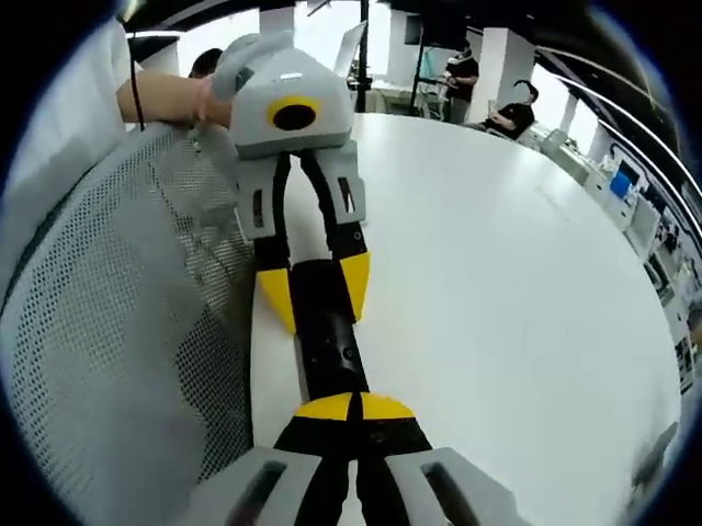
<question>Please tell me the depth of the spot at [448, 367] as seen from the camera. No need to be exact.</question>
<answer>It's roughly 156 millimetres from the lens.</answer>
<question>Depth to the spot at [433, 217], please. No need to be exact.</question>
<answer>265 millimetres or so.</answer>
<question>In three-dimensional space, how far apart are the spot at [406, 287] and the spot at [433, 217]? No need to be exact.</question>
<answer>That's roughly 119 millimetres.</answer>
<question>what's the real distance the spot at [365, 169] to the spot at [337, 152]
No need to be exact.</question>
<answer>209 millimetres</answer>
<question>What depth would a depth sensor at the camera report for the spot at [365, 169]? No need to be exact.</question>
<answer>It's about 335 millimetres away.</answer>
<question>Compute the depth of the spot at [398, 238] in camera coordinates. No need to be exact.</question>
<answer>Around 238 millimetres.</answer>
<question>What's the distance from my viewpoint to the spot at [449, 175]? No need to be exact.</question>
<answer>I'd estimate 346 millimetres.</answer>
